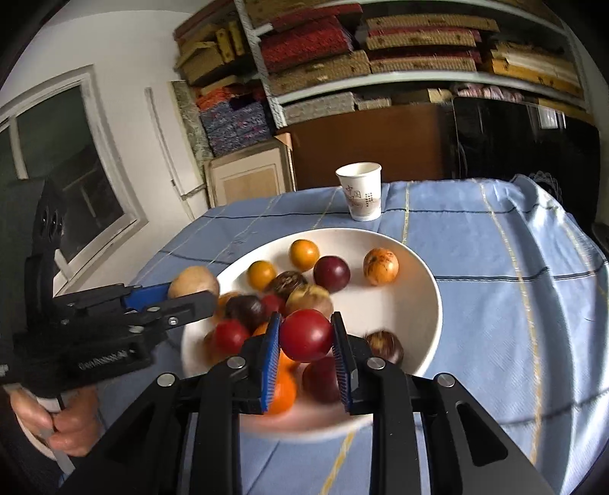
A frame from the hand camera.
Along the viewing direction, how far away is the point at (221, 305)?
About 230 millimeters.
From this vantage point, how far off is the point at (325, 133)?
About 1078 millimeters.
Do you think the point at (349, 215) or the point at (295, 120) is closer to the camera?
The point at (349, 215).
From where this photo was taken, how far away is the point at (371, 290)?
About 244 millimeters.
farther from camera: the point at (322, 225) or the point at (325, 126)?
The point at (325, 126).
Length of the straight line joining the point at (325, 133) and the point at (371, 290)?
About 1080 millimeters.
